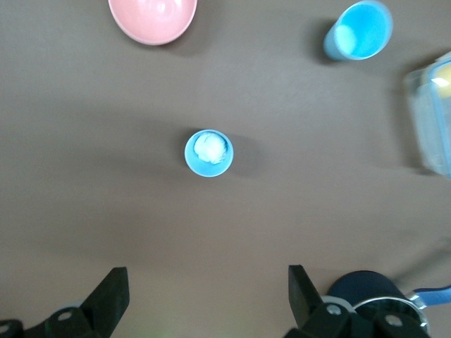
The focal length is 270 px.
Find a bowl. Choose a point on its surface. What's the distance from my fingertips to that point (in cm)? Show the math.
Where the fingertips would meet: pixel (209, 269), depth ≈ 16.4 cm
Bowl: pixel (153, 22), depth ≈ 44.9 cm
Ahead = object depth - fingertip depth = 44.9 - 16.4 = 28.5 cm
Right of the fingertips ≈ -11.1 cm
Down from the fingertips ≈ -30.4 cm
Straight-line distance = √(ahead² + right² + down²) = √(28.5² + (-11.1)² + (-30.4)²) = 43.1 cm
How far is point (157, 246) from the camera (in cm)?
56.7
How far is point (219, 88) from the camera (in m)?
0.486
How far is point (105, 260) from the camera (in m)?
0.578
